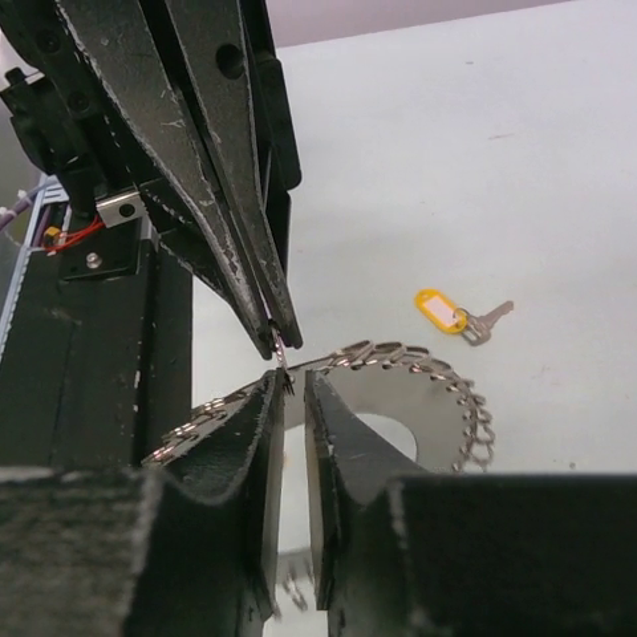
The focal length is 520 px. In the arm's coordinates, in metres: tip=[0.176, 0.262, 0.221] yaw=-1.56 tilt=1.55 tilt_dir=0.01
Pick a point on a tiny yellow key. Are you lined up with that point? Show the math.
Tiny yellow key: pixel (441, 311)
Where the gripper would land if lowered vertically: (326, 557)
Error right in the image ≈ 0.096 m
Error up in the image ≈ 0.173 m
Image right, in the arm's axes = (cos(yaw), sin(yaw)) = (cos(-1.56), sin(-1.56)) = (0.011, -1.000)
Image up, in the arm's axes = (-sin(yaw), cos(yaw)) = (1.000, 0.011)
Move = error right × image right + error up × image up = 0.096 × (0.011, -1.000) + 0.173 × (1.000, 0.011) = (0.174, -0.094) m
Goal = tip + move = (0.176, 0.262) + (0.174, -0.094) = (0.350, 0.168) m
Length of the move = √(0.174² + (-0.094)²) = 0.198 m
Lined up (within 0.02 m)? 0.198 ≥ 0.02, so no
